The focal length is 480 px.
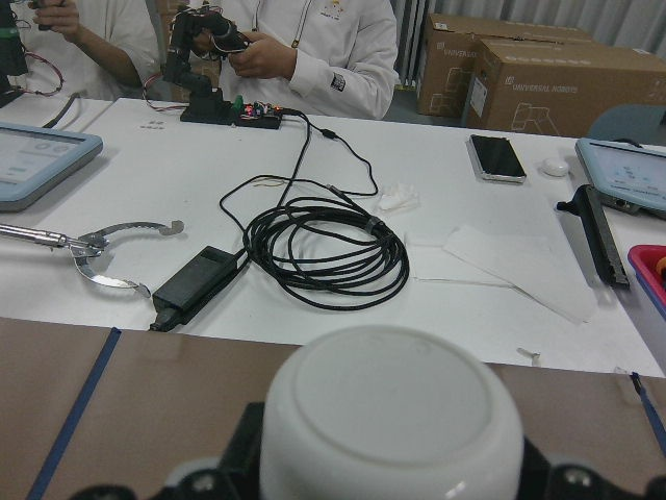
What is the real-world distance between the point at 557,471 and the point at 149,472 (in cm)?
32.4

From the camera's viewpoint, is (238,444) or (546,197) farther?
(546,197)

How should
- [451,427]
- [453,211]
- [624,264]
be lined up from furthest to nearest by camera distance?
[453,211] → [624,264] → [451,427]

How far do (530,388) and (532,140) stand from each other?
0.706 m

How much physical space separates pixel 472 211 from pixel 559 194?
18.0 cm

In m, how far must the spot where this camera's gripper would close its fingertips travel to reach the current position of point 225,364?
0.292

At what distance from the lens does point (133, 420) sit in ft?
1.253

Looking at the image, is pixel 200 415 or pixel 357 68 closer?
pixel 200 415

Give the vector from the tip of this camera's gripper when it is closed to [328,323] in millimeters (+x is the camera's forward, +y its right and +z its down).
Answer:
(416, -20, 30)

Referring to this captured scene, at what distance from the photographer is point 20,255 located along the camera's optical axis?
0.631 metres

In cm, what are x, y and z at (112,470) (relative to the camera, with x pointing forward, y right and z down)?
(35.0, -16.1, 16.0)

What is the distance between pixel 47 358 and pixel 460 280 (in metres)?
0.480

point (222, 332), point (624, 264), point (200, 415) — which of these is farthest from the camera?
point (624, 264)

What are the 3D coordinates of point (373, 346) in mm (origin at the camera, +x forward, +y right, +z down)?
(123, 10, 25)

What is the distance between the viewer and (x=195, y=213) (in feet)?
2.399

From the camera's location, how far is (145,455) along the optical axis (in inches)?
14.18

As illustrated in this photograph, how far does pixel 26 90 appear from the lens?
1.018m

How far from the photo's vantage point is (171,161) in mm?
843

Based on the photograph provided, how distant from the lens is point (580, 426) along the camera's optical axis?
0.402 metres

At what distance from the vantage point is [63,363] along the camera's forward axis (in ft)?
1.370

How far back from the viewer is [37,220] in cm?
68.9

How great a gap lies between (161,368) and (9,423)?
0.383ft

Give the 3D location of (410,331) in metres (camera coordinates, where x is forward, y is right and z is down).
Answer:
(0.128, 0.020, 0.022)

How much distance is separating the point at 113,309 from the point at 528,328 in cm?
49.7

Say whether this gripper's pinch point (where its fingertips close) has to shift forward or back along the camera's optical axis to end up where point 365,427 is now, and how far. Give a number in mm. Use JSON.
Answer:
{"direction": "back", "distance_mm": 59}

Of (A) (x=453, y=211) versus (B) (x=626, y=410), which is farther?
(A) (x=453, y=211)

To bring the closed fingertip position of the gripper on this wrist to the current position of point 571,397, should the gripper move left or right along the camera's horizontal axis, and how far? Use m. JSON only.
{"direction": "right", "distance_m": 0.196}
